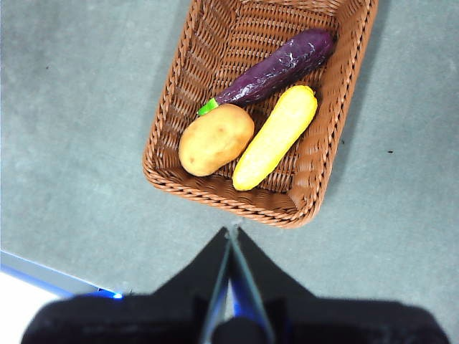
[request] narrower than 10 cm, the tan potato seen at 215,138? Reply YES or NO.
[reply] YES
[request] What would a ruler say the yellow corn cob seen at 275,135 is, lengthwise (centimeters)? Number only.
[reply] 13.3
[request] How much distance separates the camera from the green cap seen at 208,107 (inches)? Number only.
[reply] 14.8
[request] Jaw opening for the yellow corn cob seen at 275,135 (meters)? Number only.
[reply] 0.039
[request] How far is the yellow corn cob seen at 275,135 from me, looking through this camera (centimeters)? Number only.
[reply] 34.6
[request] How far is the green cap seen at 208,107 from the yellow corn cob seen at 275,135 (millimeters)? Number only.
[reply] 89
